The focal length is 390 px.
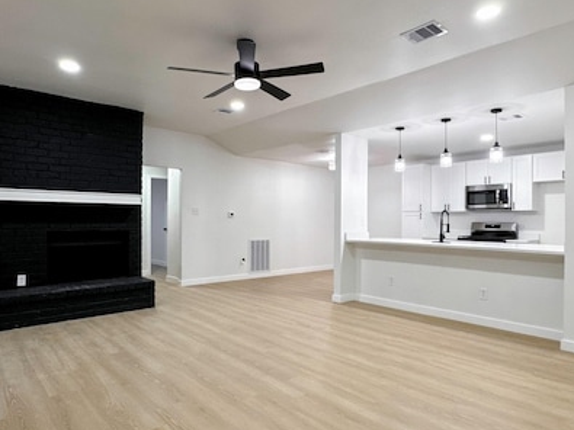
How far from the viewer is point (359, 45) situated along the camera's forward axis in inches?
128

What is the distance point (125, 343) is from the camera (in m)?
3.83

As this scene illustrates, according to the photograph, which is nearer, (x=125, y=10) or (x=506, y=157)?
(x=125, y=10)

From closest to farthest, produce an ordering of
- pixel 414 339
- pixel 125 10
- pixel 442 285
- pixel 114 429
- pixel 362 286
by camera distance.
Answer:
1. pixel 114 429
2. pixel 125 10
3. pixel 414 339
4. pixel 442 285
5. pixel 362 286

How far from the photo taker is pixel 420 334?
13.5 feet

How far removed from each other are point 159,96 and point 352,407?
4.09m

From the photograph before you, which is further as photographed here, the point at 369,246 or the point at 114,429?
the point at 369,246

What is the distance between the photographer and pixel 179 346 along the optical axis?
3749 millimetres

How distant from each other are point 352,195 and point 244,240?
292 centimetres

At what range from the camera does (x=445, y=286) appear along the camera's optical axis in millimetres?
4877

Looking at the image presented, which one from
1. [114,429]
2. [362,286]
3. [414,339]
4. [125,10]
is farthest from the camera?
[362,286]

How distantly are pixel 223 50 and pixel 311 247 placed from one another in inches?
253

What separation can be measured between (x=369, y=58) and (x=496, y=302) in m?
3.04

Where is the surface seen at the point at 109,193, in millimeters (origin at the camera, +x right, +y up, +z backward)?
(-2385, 274, -5319)

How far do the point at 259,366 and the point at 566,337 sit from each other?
114 inches

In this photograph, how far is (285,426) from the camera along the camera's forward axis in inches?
89.9

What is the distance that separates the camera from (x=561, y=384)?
286 centimetres

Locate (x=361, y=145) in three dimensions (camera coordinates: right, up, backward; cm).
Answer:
(115, 105, -608)

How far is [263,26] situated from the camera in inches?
117

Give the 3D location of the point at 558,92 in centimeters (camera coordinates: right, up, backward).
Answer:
(280, 125, -405)

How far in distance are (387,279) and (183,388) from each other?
353 cm

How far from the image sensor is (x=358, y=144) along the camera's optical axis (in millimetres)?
6027

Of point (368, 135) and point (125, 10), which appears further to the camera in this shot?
point (368, 135)
